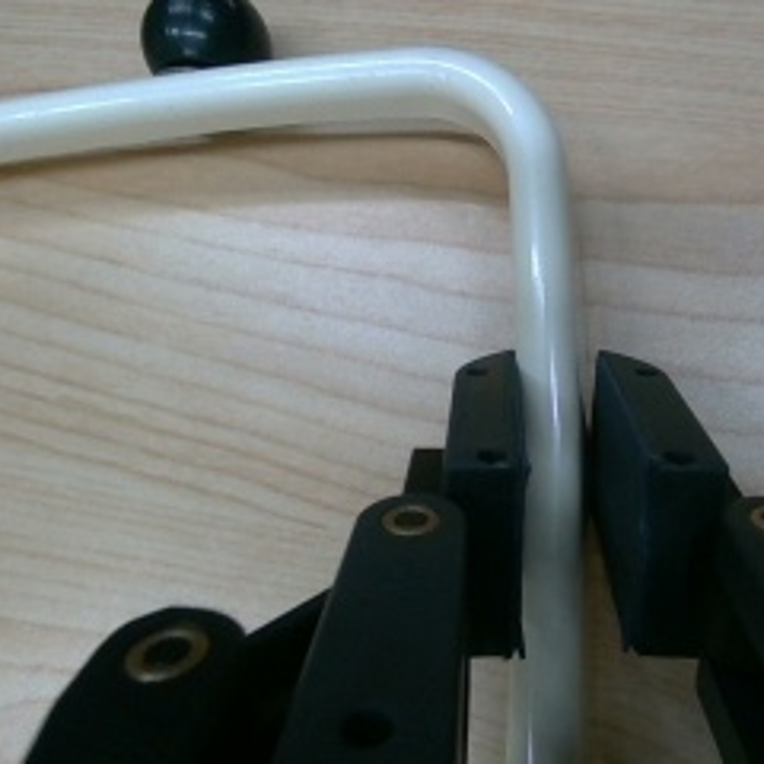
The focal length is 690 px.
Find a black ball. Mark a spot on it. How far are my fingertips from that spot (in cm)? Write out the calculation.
Where the fingertips would meet: at (540, 422), depth ~ 11.2 cm
Black ball: at (198, 33), depth ~ 11.7 cm
Forward = object depth - fingertip depth = 11.7 - 11.2 = 0.5 cm
Right of the fingertips ~ -5.8 cm
Down from the fingertips ~ -6.6 cm
Distance = sqrt(forward**2 + right**2 + down**2) = sqrt(0.5**2 + (-5.8)**2 + (-6.6)**2) = 8.8 cm
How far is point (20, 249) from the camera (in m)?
0.149
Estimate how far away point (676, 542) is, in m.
0.074
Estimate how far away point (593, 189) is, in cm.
13.1
